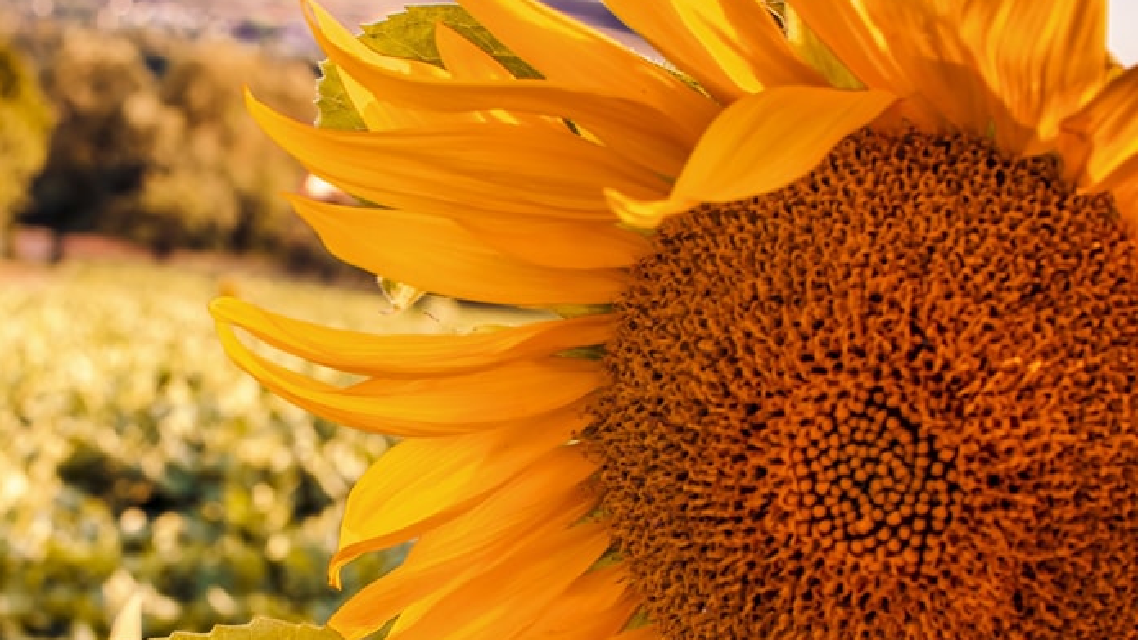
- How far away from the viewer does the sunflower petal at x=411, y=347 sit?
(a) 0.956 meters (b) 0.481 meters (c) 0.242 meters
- (b) 0.481 meters
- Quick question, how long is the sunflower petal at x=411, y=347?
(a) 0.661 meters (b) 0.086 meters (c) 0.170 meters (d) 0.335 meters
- (b) 0.086 meters
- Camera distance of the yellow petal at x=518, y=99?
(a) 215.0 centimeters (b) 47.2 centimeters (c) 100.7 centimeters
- (b) 47.2 centimeters
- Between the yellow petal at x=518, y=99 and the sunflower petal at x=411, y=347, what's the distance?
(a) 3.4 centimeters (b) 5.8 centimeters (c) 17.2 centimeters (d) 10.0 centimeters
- (b) 5.8 centimeters
